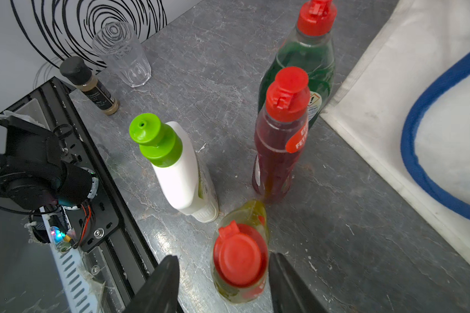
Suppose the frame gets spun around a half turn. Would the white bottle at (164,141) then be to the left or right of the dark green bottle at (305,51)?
right
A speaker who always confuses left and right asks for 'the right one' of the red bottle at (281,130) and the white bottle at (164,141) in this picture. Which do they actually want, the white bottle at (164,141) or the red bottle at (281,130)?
the white bottle
